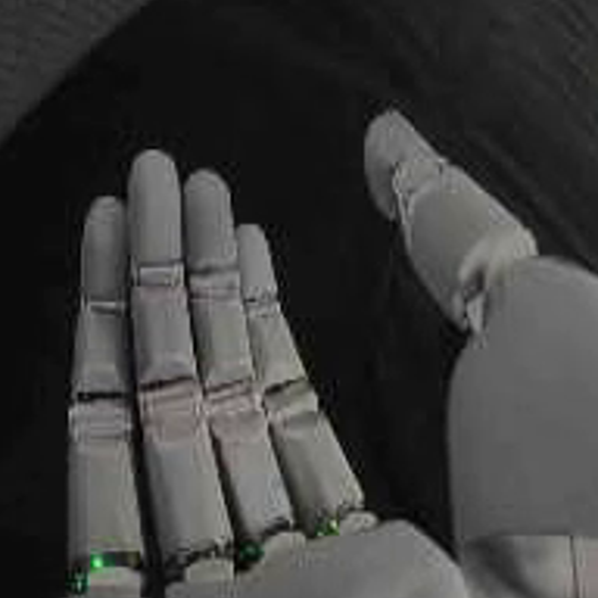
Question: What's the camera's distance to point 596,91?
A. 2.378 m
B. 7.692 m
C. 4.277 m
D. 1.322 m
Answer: D.

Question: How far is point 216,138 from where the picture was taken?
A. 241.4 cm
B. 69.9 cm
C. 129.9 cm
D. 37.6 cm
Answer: B.

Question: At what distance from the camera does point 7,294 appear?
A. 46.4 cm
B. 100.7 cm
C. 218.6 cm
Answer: A.

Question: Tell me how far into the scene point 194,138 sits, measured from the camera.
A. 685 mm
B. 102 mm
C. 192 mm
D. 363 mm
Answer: A.

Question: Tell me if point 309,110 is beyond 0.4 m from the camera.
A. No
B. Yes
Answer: B.

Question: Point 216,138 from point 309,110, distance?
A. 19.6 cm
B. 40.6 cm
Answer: A.

